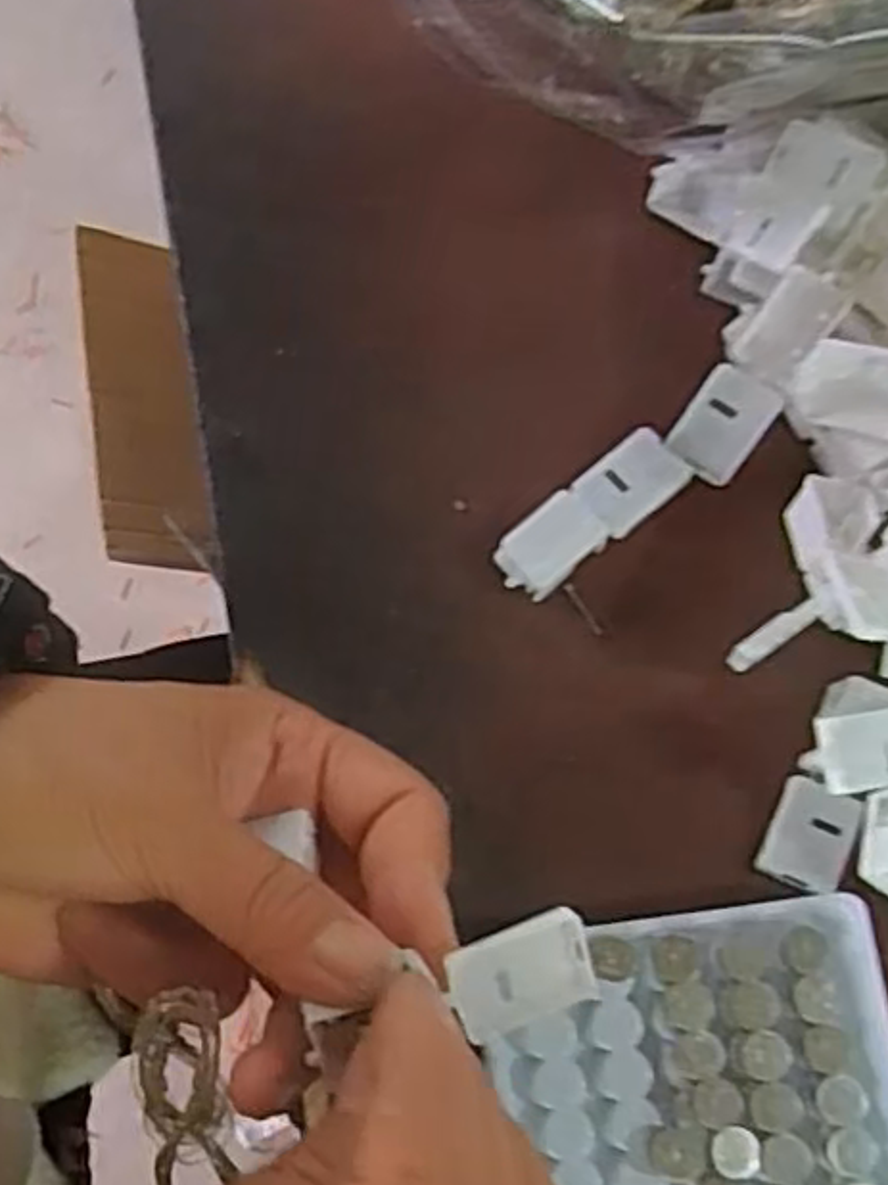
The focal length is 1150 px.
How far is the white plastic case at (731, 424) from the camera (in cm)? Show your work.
Endpoints: (756, 378), (690, 472)
Actual span ≈ 3.1 cm
Span in the image = √((756 - 690)² + (472 - 378)²) = 115 px
Depth = focal length · actual span / span in the image = 1150 · 3.1 / 115 = 31.0 cm
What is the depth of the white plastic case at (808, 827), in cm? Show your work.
Endpoints: (828, 789), (787, 888)
Actual span ≈ 2.8 cm
Span in the image = √((828 - 787)² + (888 - 789)²) = 107 px
Depth = focal length · actual span / span in the image = 1150 · 2.8 / 107 = 30.1 cm
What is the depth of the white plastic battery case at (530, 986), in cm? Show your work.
Endpoints: (449, 1005), (589, 947)
Actual span ≈ 2.9 cm
Span in the image = √((589 - 449)² + (1005 - 947)²) = 152 px
Depth = focal length · actual span / span in the image = 1150 · 2.9 / 152 = 21.9 cm
